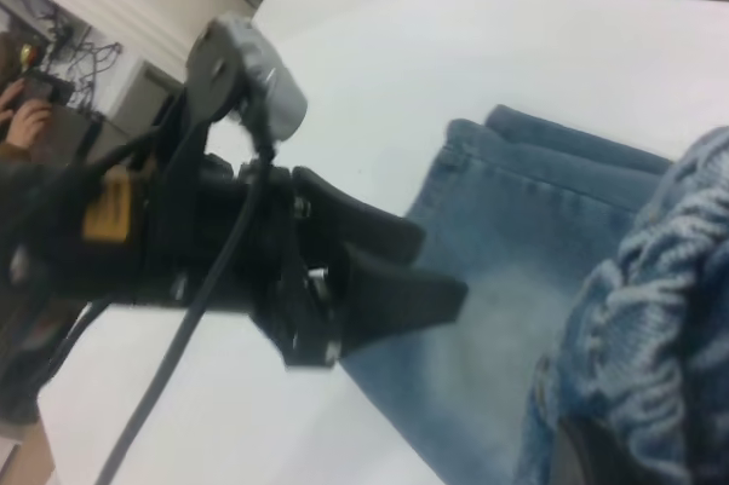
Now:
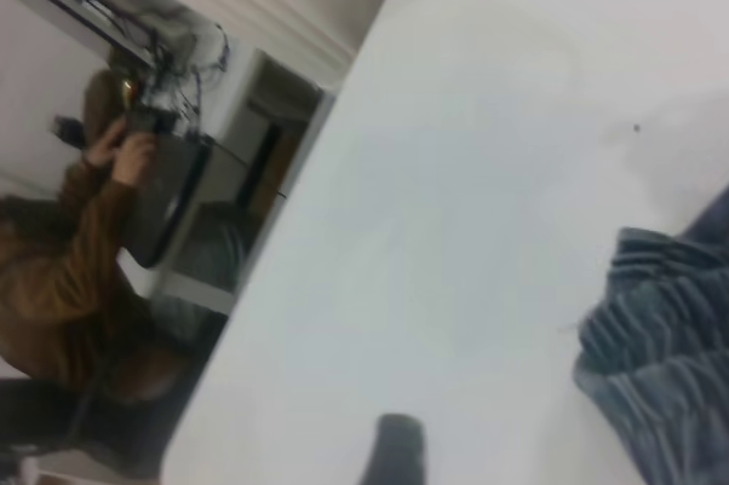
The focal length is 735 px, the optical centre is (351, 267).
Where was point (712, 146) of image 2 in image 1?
[392, 197]
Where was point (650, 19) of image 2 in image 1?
[382, 112]
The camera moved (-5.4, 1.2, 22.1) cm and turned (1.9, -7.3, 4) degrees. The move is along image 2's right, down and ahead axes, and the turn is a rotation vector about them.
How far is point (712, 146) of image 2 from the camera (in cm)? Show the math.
In image 1: (392, 197)
Lens distortion: small
Corrected for the turn = (392, 197) rotated by (-1.9, 7.3, -4) degrees = (483, 215)
Disparity in x = 483 - 712 = -229 px
Pixels from centre = 483 - 351 = 132 px
Depth = (focal length * move right - pixels from centre * move ahead) / disparity = (735 * (-5.4) - 132 * 22.1) / (-229) = (-3969 - 2917.2) / (-229) = -6886.2 / (-229) = 30.1 cm
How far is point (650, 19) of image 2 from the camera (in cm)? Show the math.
In image 1: (382, 112)
Lens distortion: small
Corrected for the turn = (382, 112) rotated by (-1.9, 7.3, -4) degrees = (466, 130)
Disparity in x = 466 - 650 = -184 px
Pixels from centre = 466 - 351 = 115 px
Depth = (focal length * move right - pixels from centre * move ahead) / disparity = (735 * (-5.4) - 115 * 22.1) / (-184) = (-3969 - 2541.5) / (-184) = -6510.5 / (-184) = 35.4 cm
